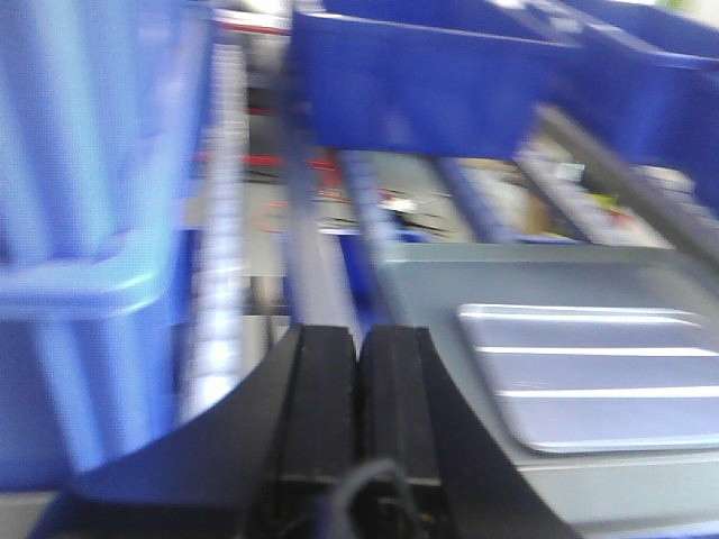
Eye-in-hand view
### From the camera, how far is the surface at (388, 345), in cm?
~10.4 cm

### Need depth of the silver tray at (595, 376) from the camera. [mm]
~426 mm

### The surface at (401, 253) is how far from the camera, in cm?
~54.6 cm

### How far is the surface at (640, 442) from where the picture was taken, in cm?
~36.6 cm

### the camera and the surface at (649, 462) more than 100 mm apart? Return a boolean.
true

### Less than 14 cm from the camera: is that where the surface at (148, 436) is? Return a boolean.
false

